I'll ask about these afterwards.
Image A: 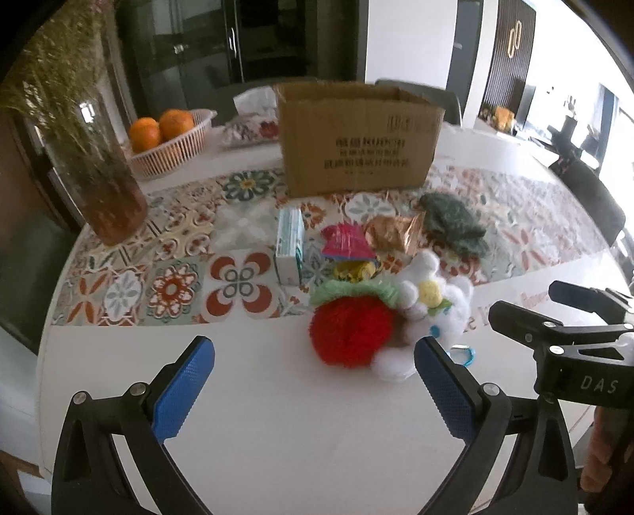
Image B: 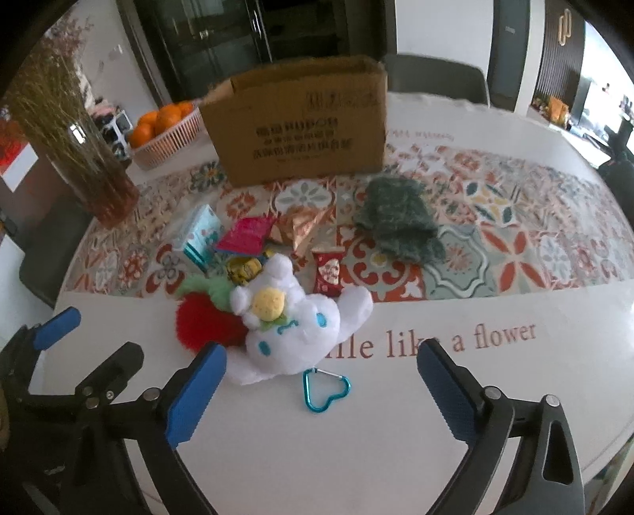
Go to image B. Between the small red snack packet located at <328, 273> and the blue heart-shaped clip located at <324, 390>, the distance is 0.11 metres.
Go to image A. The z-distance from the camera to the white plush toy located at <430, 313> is 0.19 metres.
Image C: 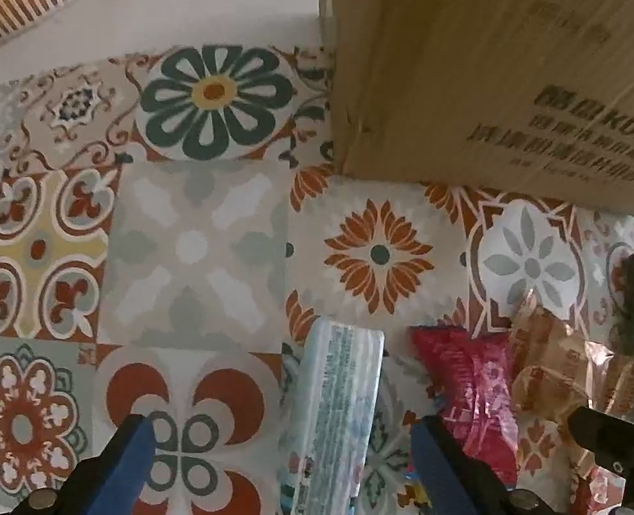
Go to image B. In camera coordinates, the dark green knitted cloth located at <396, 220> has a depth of 0.25 metres.
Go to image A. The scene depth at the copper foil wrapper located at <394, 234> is 0.27 metres.
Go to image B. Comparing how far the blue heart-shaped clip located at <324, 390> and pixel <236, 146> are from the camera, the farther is pixel <236, 146>.
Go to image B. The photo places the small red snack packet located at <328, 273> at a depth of 0.24 metres.
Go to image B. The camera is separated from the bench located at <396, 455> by 0.16 metres.
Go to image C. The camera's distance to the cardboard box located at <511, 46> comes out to 0.11 metres.
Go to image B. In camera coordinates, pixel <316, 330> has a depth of 0.18 metres.
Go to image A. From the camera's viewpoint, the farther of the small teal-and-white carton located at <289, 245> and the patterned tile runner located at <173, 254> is the patterned tile runner.
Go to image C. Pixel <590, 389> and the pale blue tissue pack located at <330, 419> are 0.13 metres apart.
